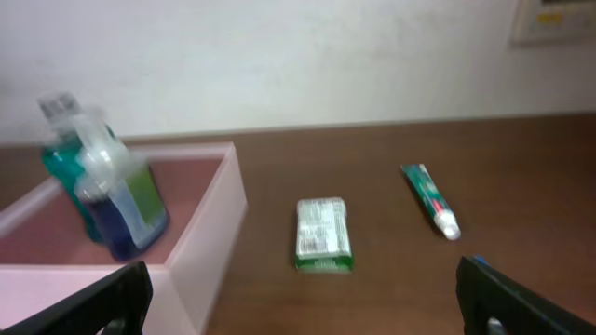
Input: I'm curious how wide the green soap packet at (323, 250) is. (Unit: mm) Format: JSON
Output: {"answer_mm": 52}
